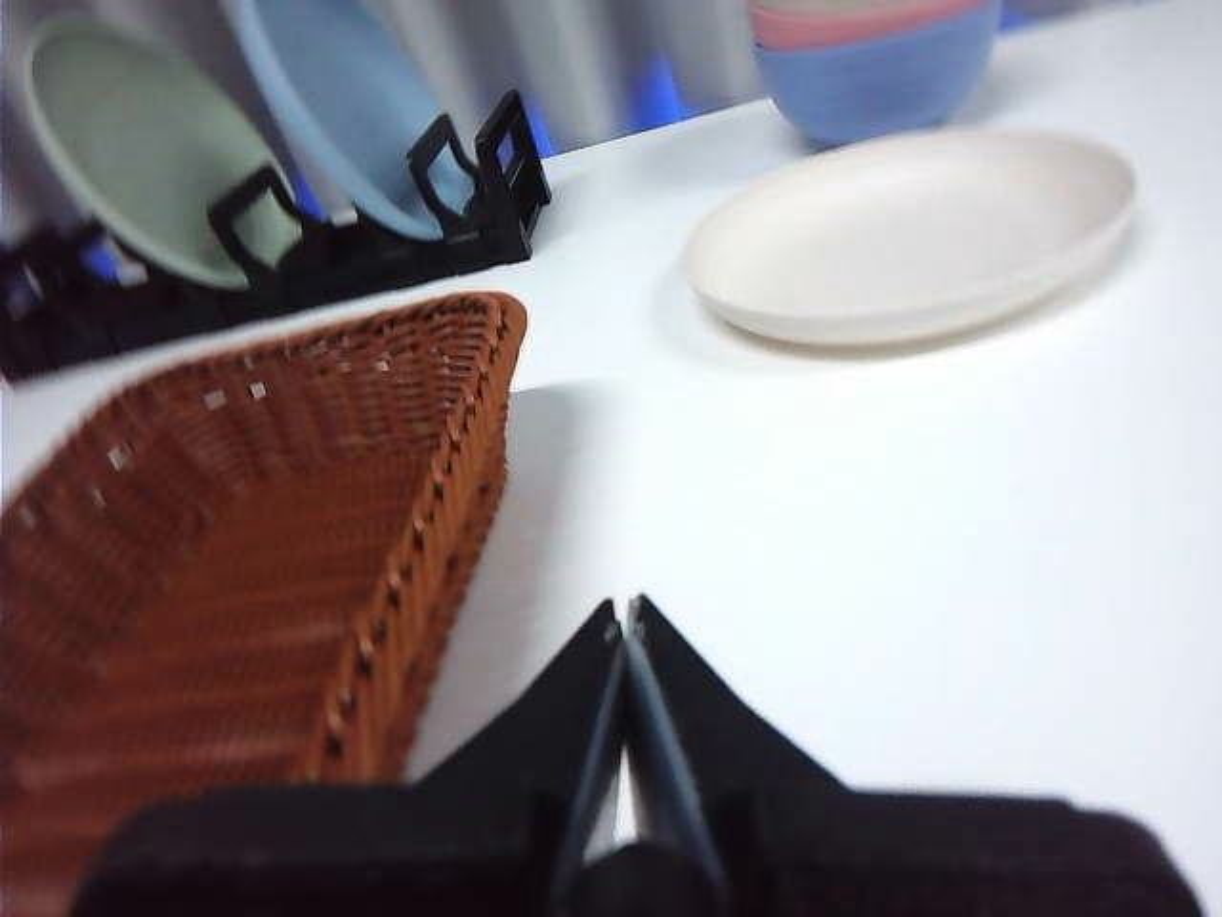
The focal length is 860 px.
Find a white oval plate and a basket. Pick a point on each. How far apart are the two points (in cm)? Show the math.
White oval plate: at (915, 234), depth: about 43.6 cm
Basket: at (231, 554), depth: about 36.4 cm
Offset in the image plane: about 34.8 cm
Depth offset = 43.6 - 36.4 = 7.2 cm
Distance = sqrt(offset in the image plane^2 + depth offset^2) = sqrt(34.8^2 + 7.2^2) = 35.5 cm
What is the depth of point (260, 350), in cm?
37.8
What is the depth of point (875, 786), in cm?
21.2
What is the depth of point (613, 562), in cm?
30.3
